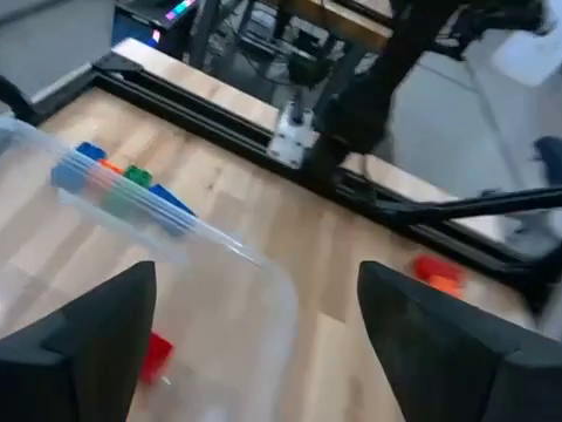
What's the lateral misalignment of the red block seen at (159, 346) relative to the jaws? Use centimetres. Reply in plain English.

The sideways correction needed to align the end effector with the red block seen at (159, 346) is 6.7 centimetres left.

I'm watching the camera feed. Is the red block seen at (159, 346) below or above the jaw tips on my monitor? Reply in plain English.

In the photo, the red block seen at (159, 346) is below the jaw tips.

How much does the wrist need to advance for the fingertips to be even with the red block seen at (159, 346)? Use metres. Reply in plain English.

The red block seen at (159, 346) lies ahead of the gripper tips, along the gripper axis, by 0.166 metres.

